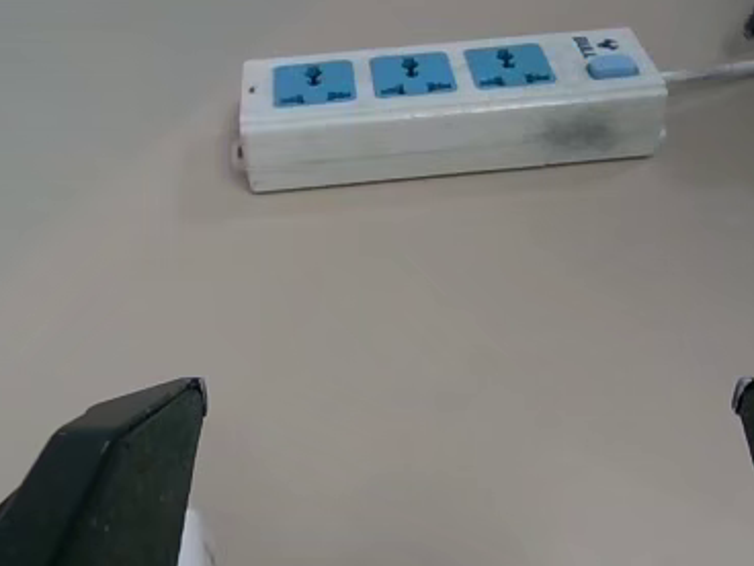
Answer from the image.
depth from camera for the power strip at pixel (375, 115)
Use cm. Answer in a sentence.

The power strip at pixel (375, 115) is at a depth of 32.7 cm.

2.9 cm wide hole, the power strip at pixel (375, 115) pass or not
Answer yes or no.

no

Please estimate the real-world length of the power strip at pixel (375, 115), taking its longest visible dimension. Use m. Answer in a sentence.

The physical length of the power strip at pixel (375, 115) comes to roughly 0.173 m.

